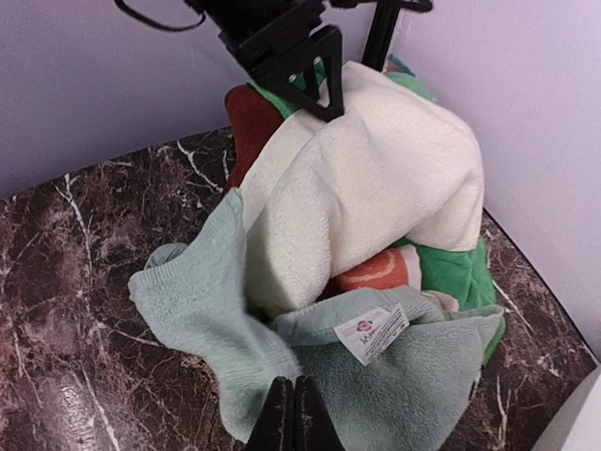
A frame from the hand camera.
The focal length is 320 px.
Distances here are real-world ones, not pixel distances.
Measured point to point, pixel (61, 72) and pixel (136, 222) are 0.223 metres apart.
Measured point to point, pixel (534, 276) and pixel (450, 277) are 0.200 metres apart.
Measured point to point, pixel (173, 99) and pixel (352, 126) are 0.310 metres apart.
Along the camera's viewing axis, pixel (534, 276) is 0.351 metres out.
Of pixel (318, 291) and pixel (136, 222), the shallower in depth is pixel (318, 291).
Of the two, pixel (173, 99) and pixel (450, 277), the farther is pixel (173, 99).
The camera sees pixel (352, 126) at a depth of 0.229 metres.
